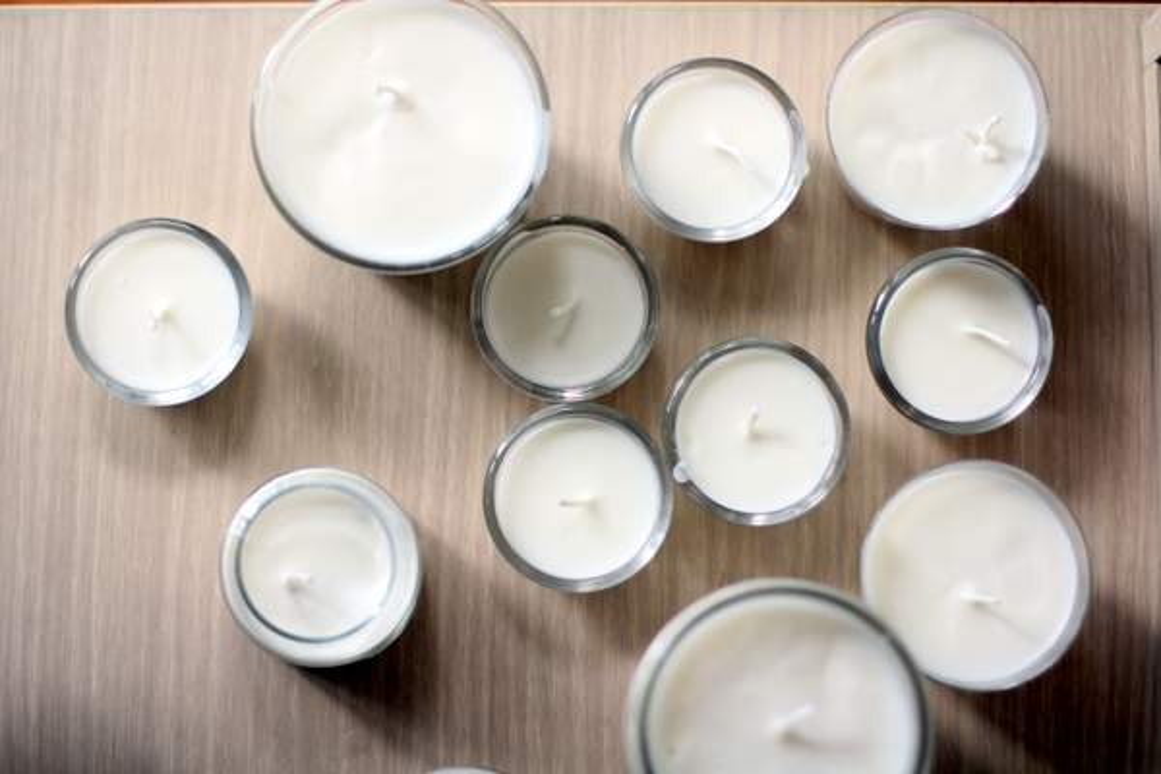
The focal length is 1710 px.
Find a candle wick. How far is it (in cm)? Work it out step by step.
Position in the image: (995, 341)
Edges: (966, 324), (1030, 364)
Size in the image = sqrt((1030 - 966)**2 + (364 - 324)**2) = 75 px
Physical size ~ 2.6 cm
Depth = focal length * physical size / size in the image = 1710 * 2.6 / 75 = 59.3 cm
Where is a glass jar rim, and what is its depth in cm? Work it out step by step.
Position in the image: (1072, 538)
Edges: (937, 465), (1057, 660)
Size in the image = sqrt((1057 - 937)**2 + (660 - 465)**2) = 229 px
Physical size ~ 7.6 cm
Depth = focal length * physical size / size in the image = 1710 * 7.6 / 229 = 56.8 cm
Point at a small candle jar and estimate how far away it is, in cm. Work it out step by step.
Position in the image: (978, 573)
Edges: (904, 486), (1053, 662)
Size in the image = sqrt((1053 - 904)**2 + (662 - 486)**2) = 231 px
Physical size ~ 7.8 cm
Depth = focal length * physical size / size in the image = 1710 * 7.8 / 231 = 57.7 cm
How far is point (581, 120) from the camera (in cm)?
60.7
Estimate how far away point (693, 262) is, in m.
0.60
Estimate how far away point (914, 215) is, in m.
0.59
